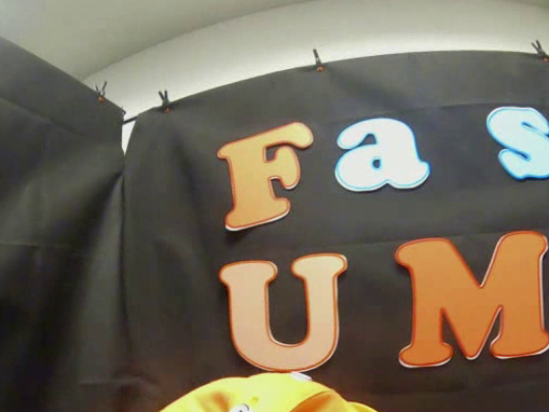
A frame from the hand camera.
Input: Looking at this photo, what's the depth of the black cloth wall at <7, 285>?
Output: 59.1 cm
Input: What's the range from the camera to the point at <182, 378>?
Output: 88.2 cm
